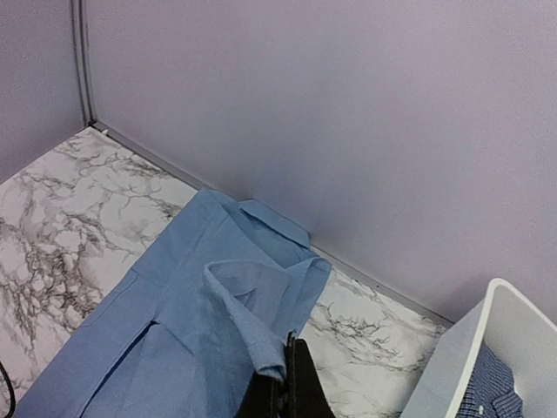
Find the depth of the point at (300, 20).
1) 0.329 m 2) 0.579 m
1
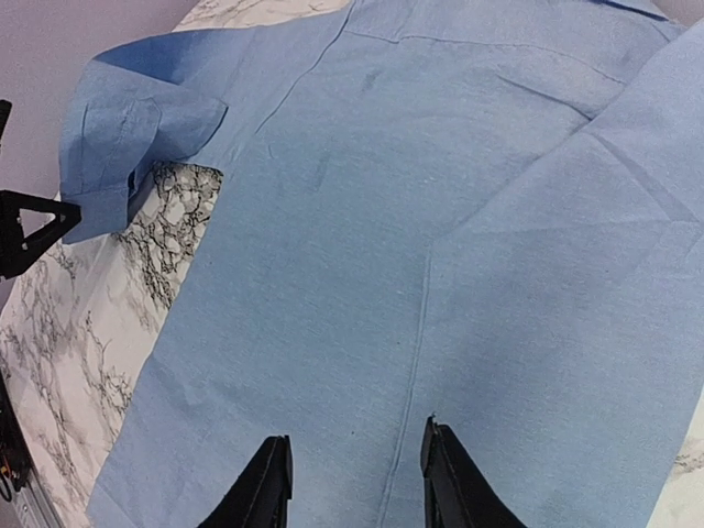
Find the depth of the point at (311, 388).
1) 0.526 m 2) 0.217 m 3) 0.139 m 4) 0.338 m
2
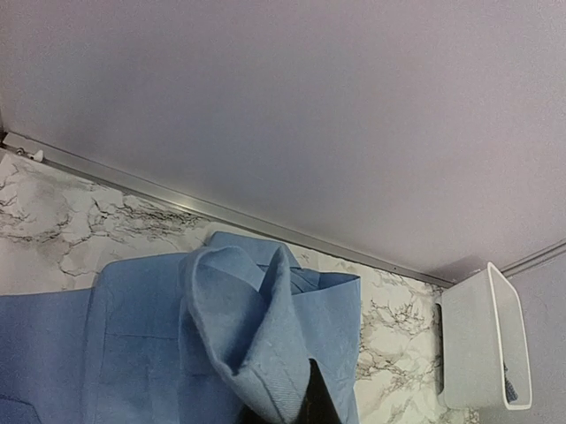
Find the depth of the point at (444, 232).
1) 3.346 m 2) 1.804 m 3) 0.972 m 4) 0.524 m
4
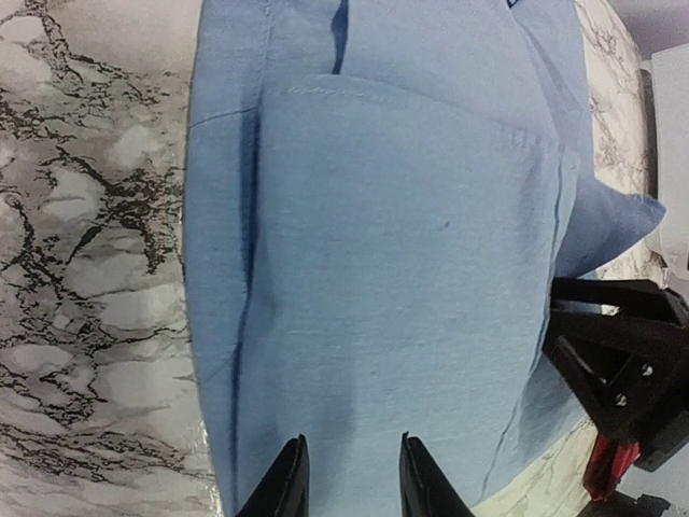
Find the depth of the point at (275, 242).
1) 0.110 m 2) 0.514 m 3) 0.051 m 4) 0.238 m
1
